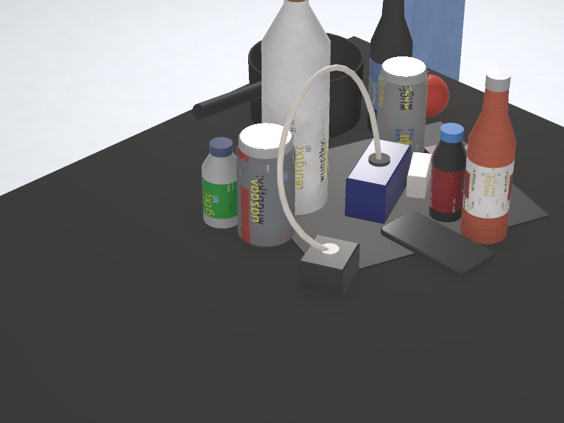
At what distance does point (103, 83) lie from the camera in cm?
394.6

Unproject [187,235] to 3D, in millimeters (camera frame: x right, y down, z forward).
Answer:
(-124, 31, 1839)

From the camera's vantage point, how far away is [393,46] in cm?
197.1

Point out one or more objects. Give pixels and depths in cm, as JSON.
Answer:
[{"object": "bottle", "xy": [448, 175], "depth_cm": 182.0}]

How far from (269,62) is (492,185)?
1.049 feet

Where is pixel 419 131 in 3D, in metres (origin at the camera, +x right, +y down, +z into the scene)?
(0.190, -0.110, 1.943)

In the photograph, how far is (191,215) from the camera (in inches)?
73.94

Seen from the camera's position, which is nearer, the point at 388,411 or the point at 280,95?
the point at 388,411

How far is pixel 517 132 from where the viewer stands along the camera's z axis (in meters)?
2.065

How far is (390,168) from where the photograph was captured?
1859mm

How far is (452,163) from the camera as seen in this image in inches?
71.27

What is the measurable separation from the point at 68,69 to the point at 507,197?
2.431 m

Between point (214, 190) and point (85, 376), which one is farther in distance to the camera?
point (214, 190)

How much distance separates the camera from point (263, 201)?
1.764 metres

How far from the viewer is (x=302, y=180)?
1846 millimetres

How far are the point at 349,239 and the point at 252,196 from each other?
149mm

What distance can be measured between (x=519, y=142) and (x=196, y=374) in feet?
2.244
